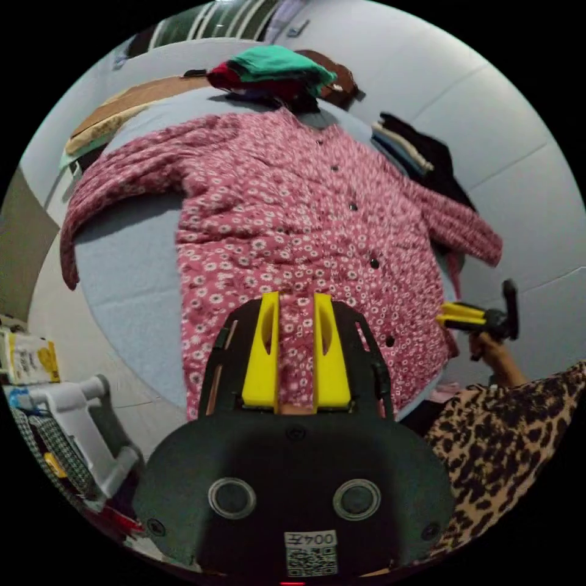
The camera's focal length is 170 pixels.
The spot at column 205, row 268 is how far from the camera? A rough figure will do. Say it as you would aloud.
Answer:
One hundred eighty millimetres
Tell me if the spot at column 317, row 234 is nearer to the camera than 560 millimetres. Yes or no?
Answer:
Yes
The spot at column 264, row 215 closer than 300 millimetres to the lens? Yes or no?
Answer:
Yes
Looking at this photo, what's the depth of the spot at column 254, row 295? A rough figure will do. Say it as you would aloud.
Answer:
Two hundred one millimetres
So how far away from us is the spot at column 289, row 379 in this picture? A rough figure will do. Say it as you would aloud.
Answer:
One hundred ninety-eight millimetres
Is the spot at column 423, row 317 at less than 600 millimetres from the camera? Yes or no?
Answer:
Yes
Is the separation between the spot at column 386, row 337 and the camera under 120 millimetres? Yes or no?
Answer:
No
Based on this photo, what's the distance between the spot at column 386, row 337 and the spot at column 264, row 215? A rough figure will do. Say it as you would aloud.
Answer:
Two hundred eighty-seven millimetres
